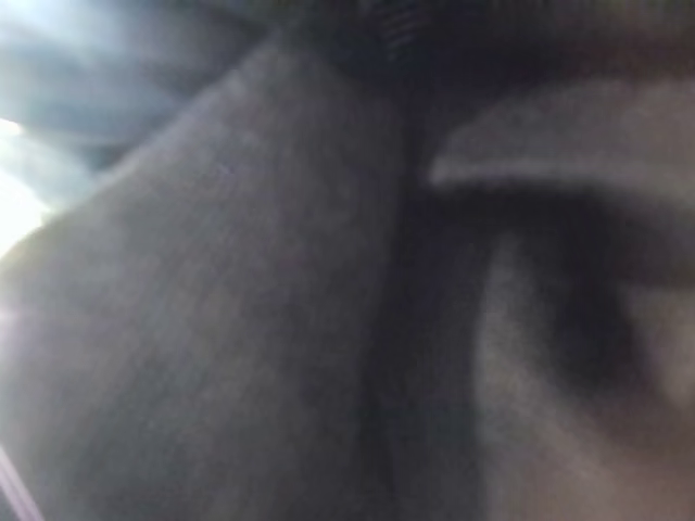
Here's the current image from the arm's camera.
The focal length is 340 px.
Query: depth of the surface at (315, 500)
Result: That's 8.0 centimeters.
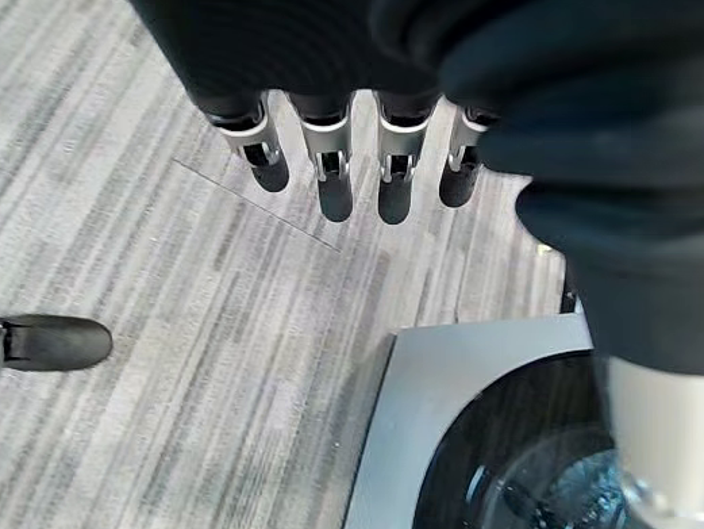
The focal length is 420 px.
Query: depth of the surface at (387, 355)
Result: That's 74.0 centimeters.
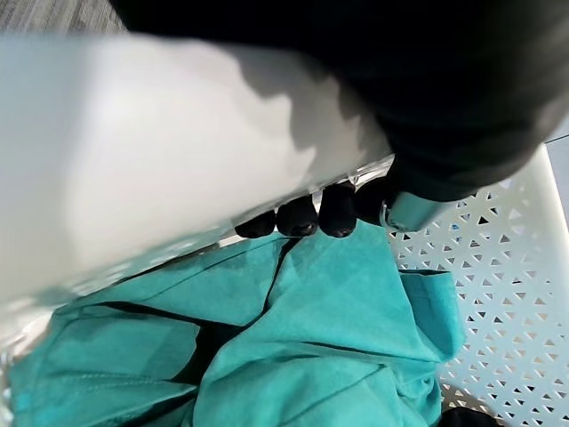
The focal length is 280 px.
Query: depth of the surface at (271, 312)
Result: That's 14.8 centimeters.
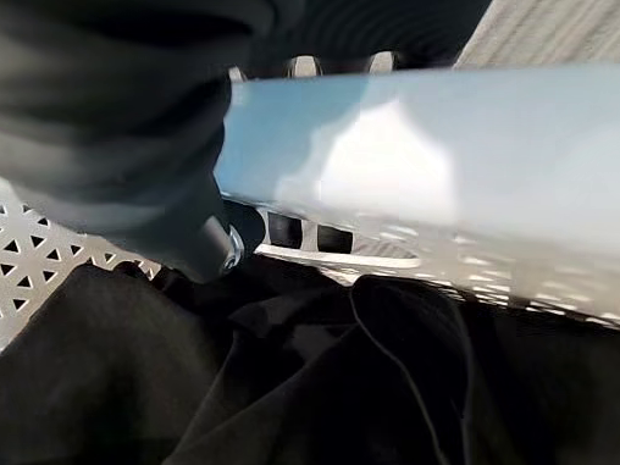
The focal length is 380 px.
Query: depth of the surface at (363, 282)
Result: That's 14.0 centimeters.
